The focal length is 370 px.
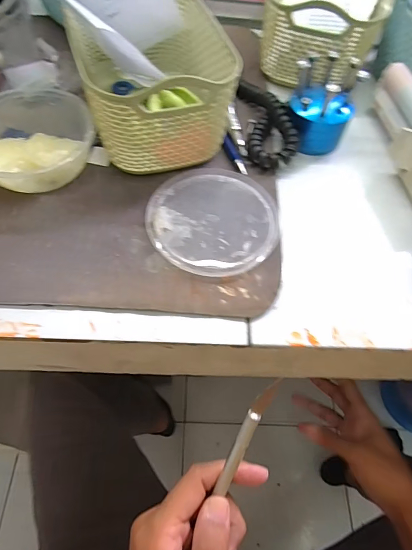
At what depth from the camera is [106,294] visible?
26.4 cm

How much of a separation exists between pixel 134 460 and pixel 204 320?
37.5cm

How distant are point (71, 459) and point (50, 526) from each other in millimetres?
74

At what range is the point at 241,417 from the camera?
937 millimetres

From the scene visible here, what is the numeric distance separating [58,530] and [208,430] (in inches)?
21.51

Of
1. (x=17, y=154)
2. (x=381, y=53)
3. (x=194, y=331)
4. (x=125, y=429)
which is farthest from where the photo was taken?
(x=125, y=429)

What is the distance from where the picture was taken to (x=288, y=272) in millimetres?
286

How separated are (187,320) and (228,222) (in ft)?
0.293

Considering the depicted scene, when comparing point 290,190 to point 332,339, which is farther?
point 290,190

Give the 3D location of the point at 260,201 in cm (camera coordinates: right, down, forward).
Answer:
(4.6, -6.2, 31.0)

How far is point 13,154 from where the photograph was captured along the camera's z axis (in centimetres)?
29.1

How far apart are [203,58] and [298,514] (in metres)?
0.950

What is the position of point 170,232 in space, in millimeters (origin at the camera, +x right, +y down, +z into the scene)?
(-28, -33, 290)

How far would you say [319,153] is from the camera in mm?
357

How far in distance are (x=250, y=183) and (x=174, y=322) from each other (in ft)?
0.462

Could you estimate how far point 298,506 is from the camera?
2.893 feet

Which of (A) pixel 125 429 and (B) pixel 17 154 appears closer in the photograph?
(B) pixel 17 154

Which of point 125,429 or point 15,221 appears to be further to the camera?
point 125,429

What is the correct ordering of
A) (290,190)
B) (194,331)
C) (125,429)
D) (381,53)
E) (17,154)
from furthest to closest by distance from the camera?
1. (125,429)
2. (381,53)
3. (290,190)
4. (17,154)
5. (194,331)

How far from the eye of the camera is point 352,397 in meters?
0.451

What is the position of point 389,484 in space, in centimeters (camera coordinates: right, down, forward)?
(18.7, 21.4, 38.2)

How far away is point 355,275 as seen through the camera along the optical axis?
0.963 feet

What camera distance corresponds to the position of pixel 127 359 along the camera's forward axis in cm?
29.1
